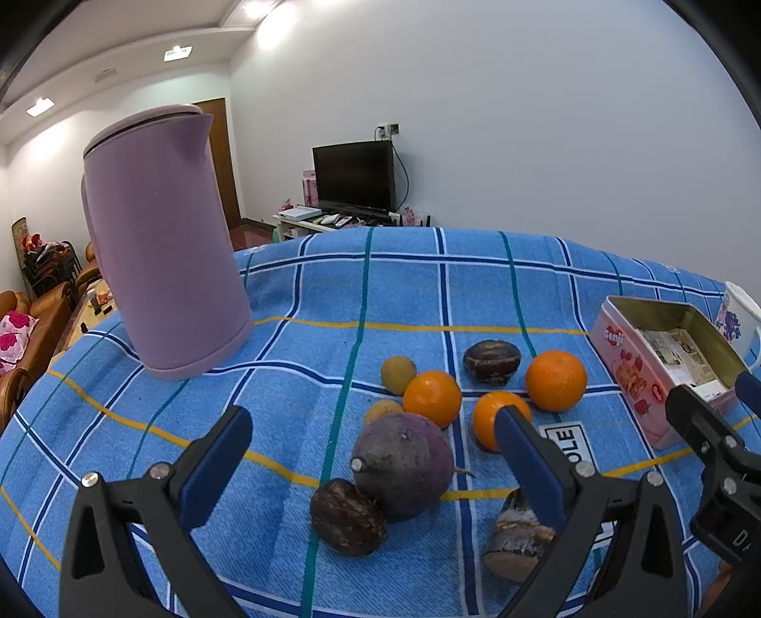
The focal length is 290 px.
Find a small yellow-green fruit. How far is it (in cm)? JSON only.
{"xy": [398, 375], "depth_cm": 19.5}
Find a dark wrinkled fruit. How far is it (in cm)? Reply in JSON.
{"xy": [346, 515], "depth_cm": 10.2}
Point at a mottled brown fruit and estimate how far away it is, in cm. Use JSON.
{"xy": [515, 542], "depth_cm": 8.9}
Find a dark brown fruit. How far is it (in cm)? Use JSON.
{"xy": [491, 361], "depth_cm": 19.1}
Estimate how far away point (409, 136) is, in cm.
141.3
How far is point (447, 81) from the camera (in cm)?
106.6
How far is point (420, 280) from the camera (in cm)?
28.8
